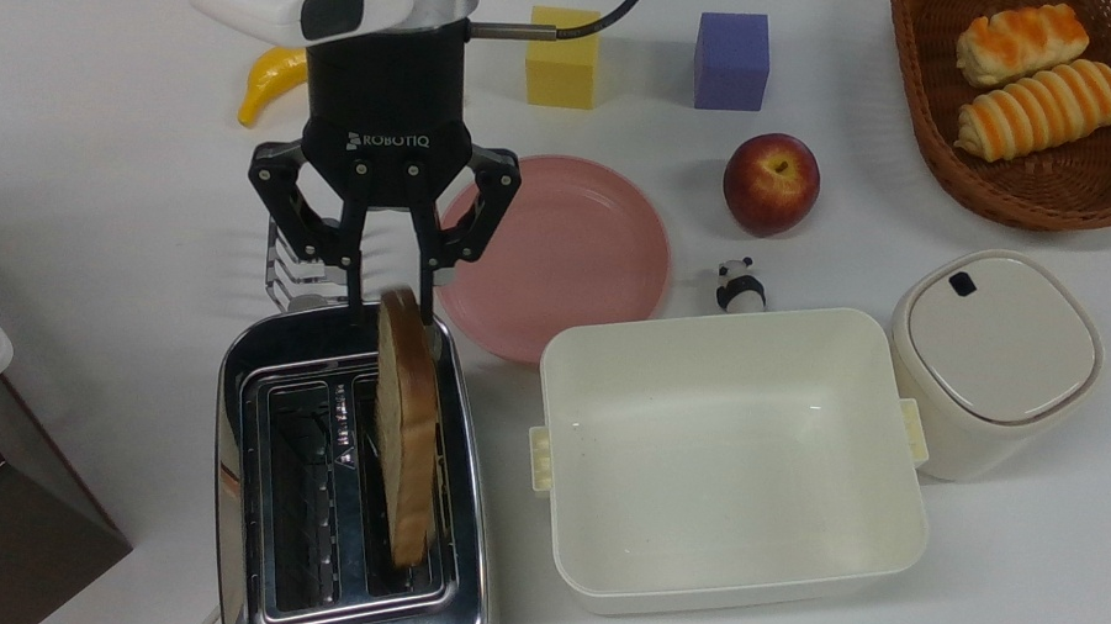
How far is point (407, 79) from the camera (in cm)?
50.0
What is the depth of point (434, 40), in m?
0.50
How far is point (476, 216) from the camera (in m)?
0.57
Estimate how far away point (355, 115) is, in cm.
50.7
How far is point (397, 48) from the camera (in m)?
0.49
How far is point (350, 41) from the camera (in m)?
0.49
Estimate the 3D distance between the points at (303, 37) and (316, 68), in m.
0.07
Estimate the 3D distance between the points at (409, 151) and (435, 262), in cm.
6.6
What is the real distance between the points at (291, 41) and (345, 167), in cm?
11.4
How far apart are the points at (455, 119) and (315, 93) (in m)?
0.07
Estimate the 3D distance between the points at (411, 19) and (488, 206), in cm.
12.0
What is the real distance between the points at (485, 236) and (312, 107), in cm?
11.1
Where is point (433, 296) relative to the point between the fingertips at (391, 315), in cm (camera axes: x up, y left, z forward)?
1.0, -2.5, -1.1
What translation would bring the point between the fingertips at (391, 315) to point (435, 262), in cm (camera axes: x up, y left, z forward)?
2.8, -3.0, -3.0
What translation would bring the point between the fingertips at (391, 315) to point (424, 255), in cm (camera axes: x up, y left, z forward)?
3.1, -2.4, -3.4
